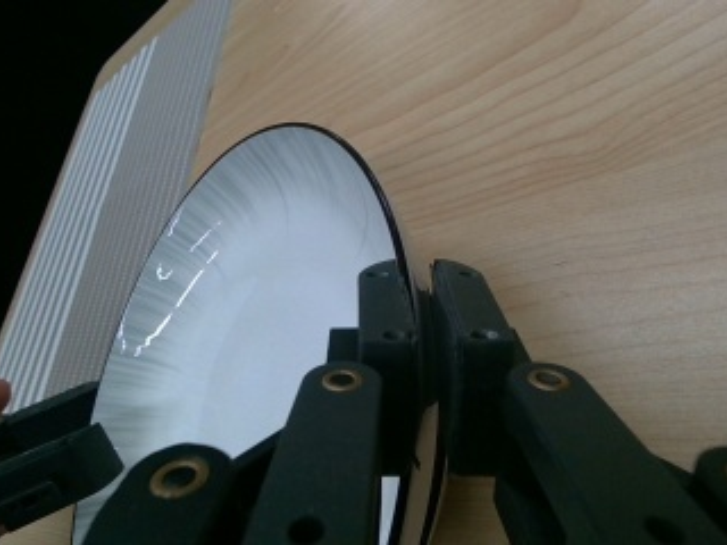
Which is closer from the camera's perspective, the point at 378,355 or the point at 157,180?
the point at 378,355

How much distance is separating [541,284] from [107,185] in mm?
439

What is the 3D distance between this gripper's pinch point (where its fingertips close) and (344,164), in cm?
6.2

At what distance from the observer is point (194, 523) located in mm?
50

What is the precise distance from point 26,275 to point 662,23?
0.61m

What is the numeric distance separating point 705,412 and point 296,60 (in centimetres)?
29.2

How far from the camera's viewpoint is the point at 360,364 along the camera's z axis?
7.6cm

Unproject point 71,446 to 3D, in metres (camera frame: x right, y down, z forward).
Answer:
(-0.102, 0.061, 0.175)

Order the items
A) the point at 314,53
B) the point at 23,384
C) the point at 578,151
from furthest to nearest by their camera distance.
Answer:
the point at 23,384, the point at 314,53, the point at 578,151

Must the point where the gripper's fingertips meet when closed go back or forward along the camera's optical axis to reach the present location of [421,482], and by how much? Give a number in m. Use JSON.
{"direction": "back", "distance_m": 0.030}

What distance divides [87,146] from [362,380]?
61.5 centimetres

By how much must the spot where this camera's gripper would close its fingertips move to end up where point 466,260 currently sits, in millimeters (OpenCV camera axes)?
(25, -11, 64)

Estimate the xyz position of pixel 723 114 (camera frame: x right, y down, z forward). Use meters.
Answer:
(0.103, -0.045, 0.137)

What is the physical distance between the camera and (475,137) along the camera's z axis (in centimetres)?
19.5

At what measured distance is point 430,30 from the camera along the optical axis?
23.9 cm

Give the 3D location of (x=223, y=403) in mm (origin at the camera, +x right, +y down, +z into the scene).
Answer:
(-57, 54, 205)

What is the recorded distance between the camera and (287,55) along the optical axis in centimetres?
32.8

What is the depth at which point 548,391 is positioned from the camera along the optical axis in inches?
2.69

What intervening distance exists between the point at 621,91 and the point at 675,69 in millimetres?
16

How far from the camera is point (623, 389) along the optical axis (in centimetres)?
12.9

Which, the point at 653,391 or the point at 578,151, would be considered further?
the point at 578,151

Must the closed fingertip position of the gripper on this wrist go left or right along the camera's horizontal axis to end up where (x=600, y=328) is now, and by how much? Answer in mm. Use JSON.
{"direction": "right", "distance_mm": 56}

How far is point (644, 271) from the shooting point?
0.14 metres

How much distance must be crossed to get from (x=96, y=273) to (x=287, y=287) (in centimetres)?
28.2

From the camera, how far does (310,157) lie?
0.17 meters

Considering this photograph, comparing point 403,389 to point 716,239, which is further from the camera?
point 716,239

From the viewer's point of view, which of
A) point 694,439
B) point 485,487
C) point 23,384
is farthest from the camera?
point 23,384
